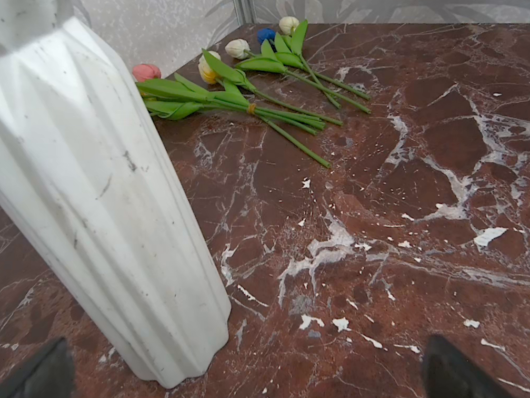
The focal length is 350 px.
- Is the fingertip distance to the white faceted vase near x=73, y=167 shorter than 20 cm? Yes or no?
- yes
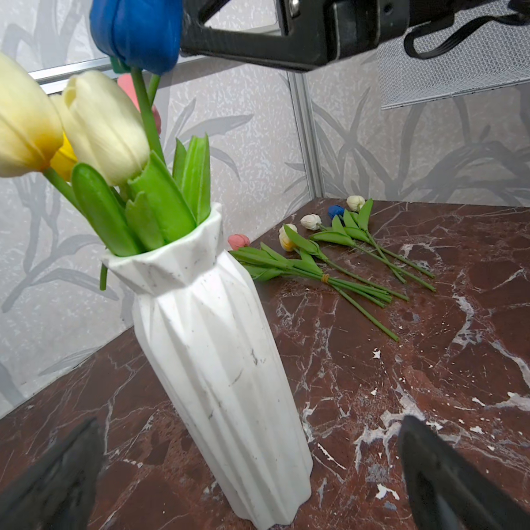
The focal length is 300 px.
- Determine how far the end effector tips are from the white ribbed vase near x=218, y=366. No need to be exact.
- 8 cm
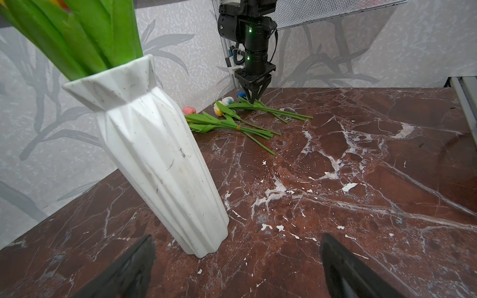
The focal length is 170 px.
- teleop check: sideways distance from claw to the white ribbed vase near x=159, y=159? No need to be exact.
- 7 cm left
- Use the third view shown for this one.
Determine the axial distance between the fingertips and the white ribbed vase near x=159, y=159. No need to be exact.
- 8 cm
